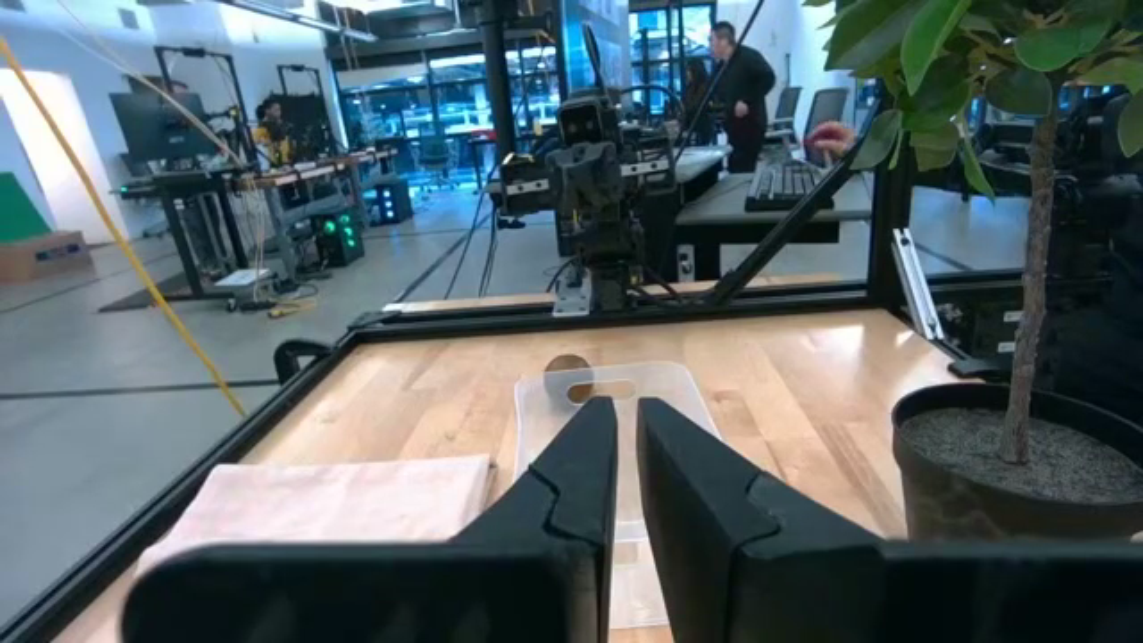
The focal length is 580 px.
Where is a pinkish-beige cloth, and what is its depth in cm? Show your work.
Pixel: (406, 501)
Edge pixels: (181, 518), (486, 486)
Size in pixels = √((486 - 181)² + (518 - 486)²) = 307 px
Real size ≈ 22.5 cm
Depth = focal length × real size / size in pixels = 580 × 22.5 / 307 = 42.5 cm
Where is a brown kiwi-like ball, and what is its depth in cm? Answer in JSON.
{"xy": [568, 363], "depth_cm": 59.0}
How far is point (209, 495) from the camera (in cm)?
44.6
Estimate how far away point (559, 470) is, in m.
0.075
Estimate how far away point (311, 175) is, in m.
3.936
